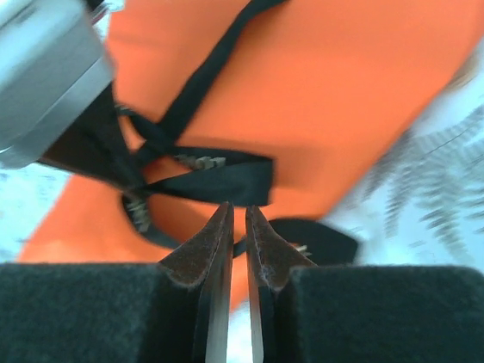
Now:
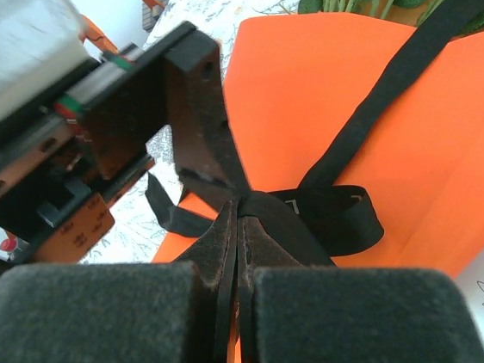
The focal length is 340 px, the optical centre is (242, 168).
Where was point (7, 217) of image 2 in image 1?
moved
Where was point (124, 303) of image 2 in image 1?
on the gripper
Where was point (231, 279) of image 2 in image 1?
on the gripper
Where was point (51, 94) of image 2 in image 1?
moved
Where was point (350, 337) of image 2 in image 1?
on the gripper
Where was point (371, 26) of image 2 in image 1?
out of view
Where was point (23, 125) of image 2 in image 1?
moved
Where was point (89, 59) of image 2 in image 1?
moved
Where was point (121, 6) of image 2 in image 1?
out of view
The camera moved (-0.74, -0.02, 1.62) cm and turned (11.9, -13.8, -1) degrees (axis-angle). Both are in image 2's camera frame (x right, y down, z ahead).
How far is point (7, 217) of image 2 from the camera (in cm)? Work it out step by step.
Same point in image 1: it moved, so can't triangulate
Depth by eye ≈ 12.6 cm
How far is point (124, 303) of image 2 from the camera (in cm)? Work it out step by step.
Same point in image 1: it moves with the camera, so can't triangulate
Depth by eye ≈ 3.2 cm
